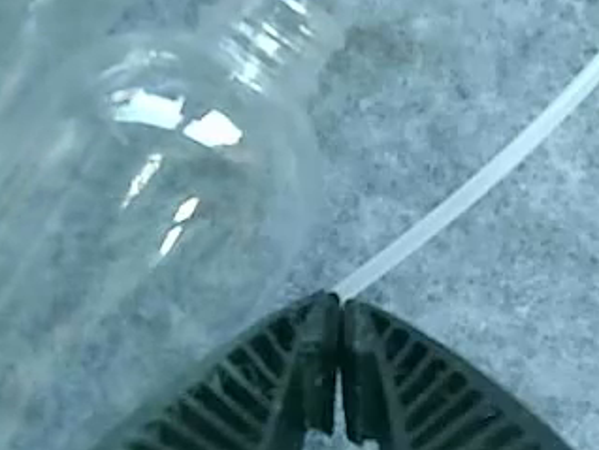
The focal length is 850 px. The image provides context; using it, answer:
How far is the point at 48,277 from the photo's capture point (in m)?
0.140

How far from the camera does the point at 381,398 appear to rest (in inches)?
4.12

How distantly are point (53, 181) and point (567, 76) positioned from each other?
0.278ft

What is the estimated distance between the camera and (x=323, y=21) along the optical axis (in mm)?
139

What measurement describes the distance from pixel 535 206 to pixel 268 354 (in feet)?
0.164

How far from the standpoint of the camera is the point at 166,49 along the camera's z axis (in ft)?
0.463

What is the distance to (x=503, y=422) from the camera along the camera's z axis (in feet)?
0.316

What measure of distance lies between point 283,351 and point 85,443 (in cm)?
4.3

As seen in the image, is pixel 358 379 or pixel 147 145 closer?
pixel 358 379

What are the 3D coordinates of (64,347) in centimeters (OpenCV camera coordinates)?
(-3.6, 1.9, 13.9)

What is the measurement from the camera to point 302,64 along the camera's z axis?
13.9 centimetres

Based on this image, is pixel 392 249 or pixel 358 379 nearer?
pixel 358 379

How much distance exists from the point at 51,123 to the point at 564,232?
84mm

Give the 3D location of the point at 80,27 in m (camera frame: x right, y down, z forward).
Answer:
(-0.036, -0.033, 0.143)

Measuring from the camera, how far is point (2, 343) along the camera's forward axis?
0.140 meters

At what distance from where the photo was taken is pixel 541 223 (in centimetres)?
13.2

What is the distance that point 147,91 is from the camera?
0.140 metres

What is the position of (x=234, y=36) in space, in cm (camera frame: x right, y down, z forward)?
(-1.1, -3.1, 14.0)

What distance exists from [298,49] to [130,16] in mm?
28

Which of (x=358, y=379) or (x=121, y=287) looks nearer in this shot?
(x=358, y=379)

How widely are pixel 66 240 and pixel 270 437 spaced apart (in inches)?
2.28
